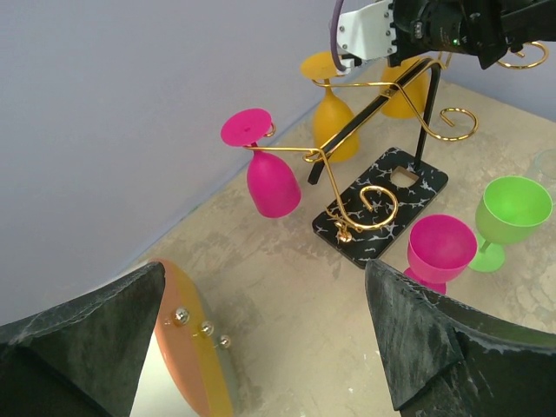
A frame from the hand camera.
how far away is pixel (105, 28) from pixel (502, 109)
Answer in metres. 0.805 m
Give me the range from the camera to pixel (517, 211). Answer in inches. 19.9 in
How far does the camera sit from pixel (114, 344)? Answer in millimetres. 103 mm
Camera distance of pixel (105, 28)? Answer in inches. 18.9 in
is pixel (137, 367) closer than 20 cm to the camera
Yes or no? Yes
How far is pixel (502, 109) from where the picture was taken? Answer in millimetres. 759 mm
